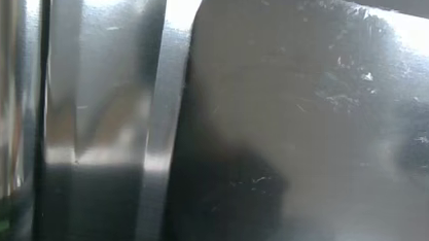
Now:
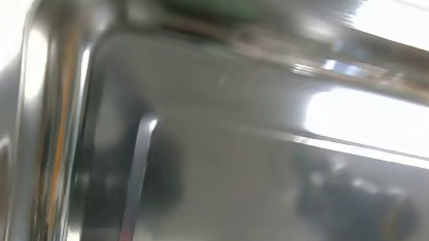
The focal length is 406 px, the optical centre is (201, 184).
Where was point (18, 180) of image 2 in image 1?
out of view
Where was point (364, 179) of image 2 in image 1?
out of view
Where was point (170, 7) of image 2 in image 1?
out of view
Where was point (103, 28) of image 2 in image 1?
out of view
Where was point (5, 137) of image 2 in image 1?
out of view
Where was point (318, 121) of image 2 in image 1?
out of view
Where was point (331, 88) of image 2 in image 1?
out of view
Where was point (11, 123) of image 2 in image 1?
out of view
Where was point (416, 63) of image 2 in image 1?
out of view
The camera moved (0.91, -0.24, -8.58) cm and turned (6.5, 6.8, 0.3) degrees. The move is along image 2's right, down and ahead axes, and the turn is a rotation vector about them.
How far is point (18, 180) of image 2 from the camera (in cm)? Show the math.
In image 1: out of view, so can't triangulate
Depth by eye: about 14.1 cm
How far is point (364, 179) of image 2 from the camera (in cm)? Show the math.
In image 1: out of view, so can't triangulate
Depth by eye: about 20.0 cm
